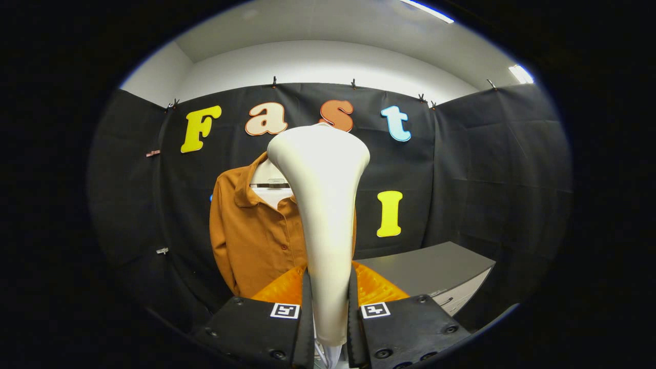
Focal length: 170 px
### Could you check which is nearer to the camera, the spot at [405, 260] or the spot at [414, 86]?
the spot at [405, 260]

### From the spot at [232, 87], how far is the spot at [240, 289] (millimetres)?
roughly 1201 millimeters

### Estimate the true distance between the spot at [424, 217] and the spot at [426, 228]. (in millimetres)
roughly 112 millimeters

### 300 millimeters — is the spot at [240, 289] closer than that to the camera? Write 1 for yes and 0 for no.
0

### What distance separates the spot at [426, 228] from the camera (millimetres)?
roughly 1031 millimeters

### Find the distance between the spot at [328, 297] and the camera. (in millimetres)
roughly 101 millimeters

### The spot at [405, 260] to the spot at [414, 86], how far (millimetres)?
roughly 1347 millimeters

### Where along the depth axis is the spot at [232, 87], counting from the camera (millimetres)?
roughly 715 millimeters

